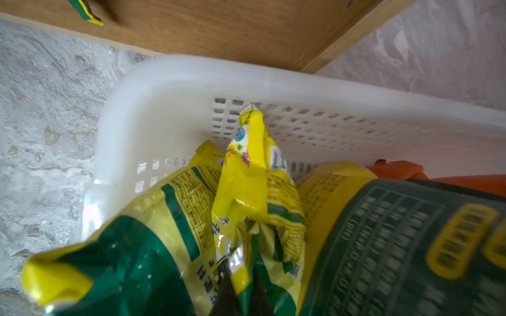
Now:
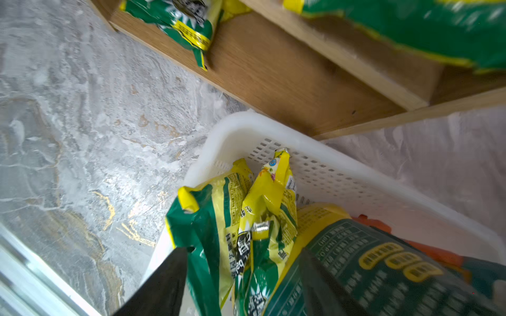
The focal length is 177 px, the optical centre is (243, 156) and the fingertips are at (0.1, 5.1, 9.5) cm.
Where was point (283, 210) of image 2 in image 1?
[275, 214]
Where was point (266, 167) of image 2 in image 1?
[232, 146]
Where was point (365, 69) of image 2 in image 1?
out of view
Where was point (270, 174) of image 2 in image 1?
[240, 155]
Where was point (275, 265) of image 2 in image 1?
[286, 293]
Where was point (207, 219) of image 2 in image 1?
[152, 264]
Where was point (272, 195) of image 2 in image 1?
[249, 194]
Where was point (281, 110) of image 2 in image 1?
[240, 55]
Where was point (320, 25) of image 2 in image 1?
out of view
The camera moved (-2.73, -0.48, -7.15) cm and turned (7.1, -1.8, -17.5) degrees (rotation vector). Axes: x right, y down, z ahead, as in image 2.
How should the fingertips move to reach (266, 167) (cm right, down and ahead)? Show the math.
Match in image 1: (232, 146)
Lens distortion: small
Without the rotation = (232, 146) rotated by (-7.1, 1.8, 17.5) degrees = (238, 166)
Disparity in x = 238 - 266 = -28 px
Pixels from centre = 238 - 243 = -5 px
Depth = (focal length × move right - pixels from centre × move ahead) / disparity = (177 × (-2.73) - (-5) × (-7.15)) / (-28) = (-483.21 - 35.75) / (-28) = -518.96 / (-28) = 18.5 cm
Right of the camera = (x - centre x) × depth / focal length = (266 - 243) × 18.5 / 177 = 2.4 cm
Down from the camera = (y - centre y) × depth / focal length = (167 - 156) × 18.5 / 177 = 1.1 cm
From the fingertips = (right, down, depth) - fingertips = (2.4, 1.1, 18.5) - (0.1, 5.1, 9.5) = (2.3, -4.0, 9.0) cm
Between the fingers? no
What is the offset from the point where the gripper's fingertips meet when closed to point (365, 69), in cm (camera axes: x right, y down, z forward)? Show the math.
Match in image 1: out of view, so can't triangulate
Depth ≈ 10.8 cm
Right of the camera ≈ 7.5 cm
Down from the camera ≈ -5.0 cm
From the fingertips = (right, down, depth) - fingertips = (7.5, -5.0, 10.8) - (0.1, 5.1, 9.5) = (7.4, -10.1, 1.3) cm
Between the fingers? no
